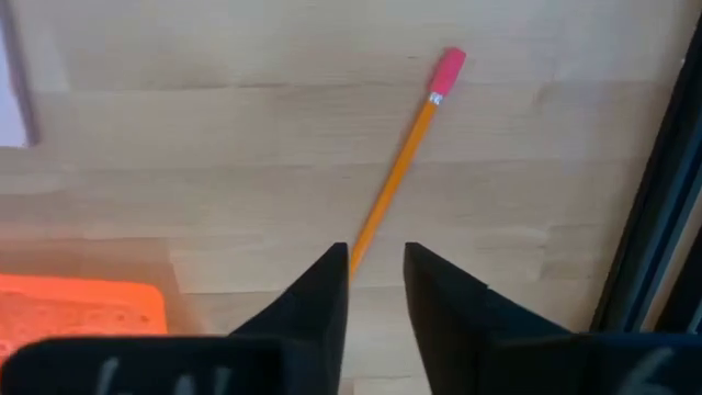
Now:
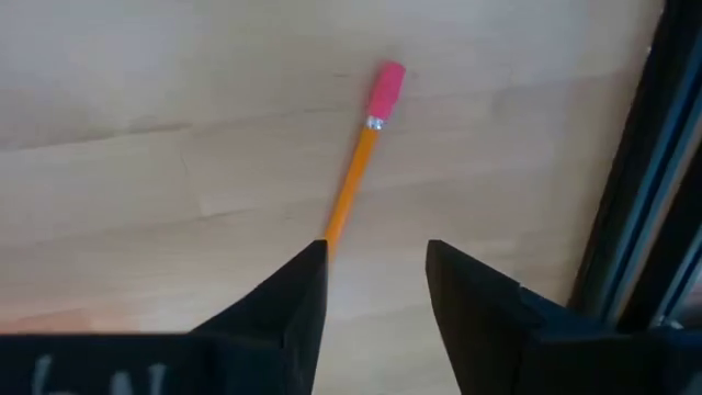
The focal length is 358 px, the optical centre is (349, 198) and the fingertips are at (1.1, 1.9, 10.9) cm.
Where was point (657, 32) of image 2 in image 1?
[690, 47]
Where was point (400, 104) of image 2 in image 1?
[458, 86]
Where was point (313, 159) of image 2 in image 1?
[378, 128]
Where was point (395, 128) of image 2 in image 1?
[451, 108]
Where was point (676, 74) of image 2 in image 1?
out of view
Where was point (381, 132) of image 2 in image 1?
[438, 108]
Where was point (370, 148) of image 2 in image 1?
[427, 124]
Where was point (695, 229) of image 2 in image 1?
out of view
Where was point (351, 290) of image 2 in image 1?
[390, 259]
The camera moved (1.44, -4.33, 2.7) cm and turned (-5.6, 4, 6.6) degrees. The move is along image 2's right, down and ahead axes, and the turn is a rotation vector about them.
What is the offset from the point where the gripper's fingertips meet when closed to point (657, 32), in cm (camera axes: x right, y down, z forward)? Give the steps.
Same point in image 1: (690, 47)
Lens distortion: small
With the camera's turn undone = (690, 47) rotated by (5.6, -4, -6.6) degrees = (640, -23)
Disparity in y = -23 - 32 = -55 px
Pixels from centre = -23 - 198 = -221 px
Depth = (focal length * move down - pixels from centre * move ahead) / disparity = (358 * (-4.33) - (-221) * 2.7) / (-55) = (-1550.14 - (-596.7)) / (-55) = -953.44 / (-55) = 17.3 cm
Right of the camera: about 15.1 cm
Down from the camera: about -8.1 cm
Offset = (right, down, depth) - fingertips = (15.1, -8.1, 17.3) - (1.1, 1.9, 10.9) = (14.0, -10.0, 6.4) cm
Between the fingers? no
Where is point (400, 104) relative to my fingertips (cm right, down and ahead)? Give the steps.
Same point in image 1: (458, 86)
Lens distortion: small
With the camera's turn undone = (458, 86) rotated by (5.6, -4, -6.6) degrees = (419, 38)
Disparity in y = 38 - 104 = -66 px
Pixels from centre = 38 - 198 = -160 px
Depth = (focal length * move down - pixels from centre * move ahead) / disparity = (358 * (-4.33) - (-160) * 2.7) / (-66) = (-1550.14 - (-432)) / (-66) = -1118.14 / (-66) = 16.9 cm
Right of the camera = (x - centre x) * depth / focal length = (400 - 349) * 16.9 / 358 = 2.4 cm
Down from the camera = (y - centre y) * depth / focal length = (104 - 198) * 16.9 / 358 = -4.4 cm
Offset = (right, down, depth) - fingertips = (2.4, -4.4, 16.9) - (1.1, 1.9, 10.9) = (1.3, -6.3, 6.0) cm
Between the fingers? no
